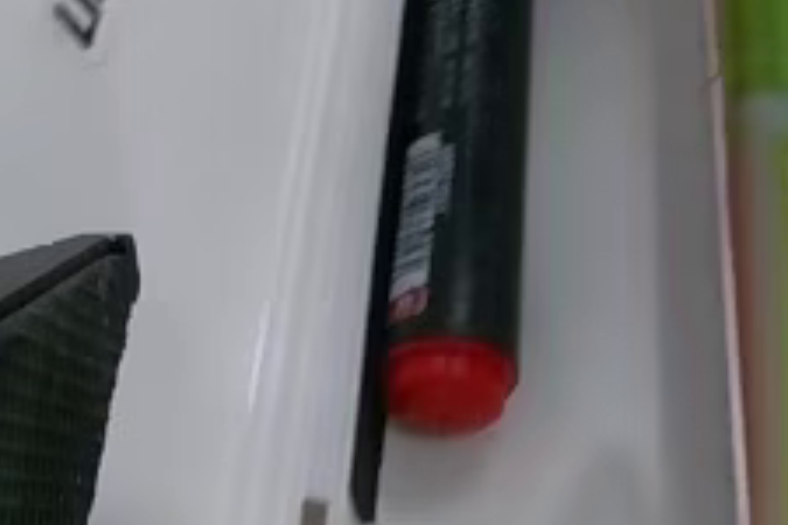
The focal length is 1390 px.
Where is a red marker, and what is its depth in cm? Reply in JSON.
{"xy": [457, 257], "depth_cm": 18.5}
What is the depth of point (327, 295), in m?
0.184
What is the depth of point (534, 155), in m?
0.214
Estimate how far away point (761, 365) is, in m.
0.180
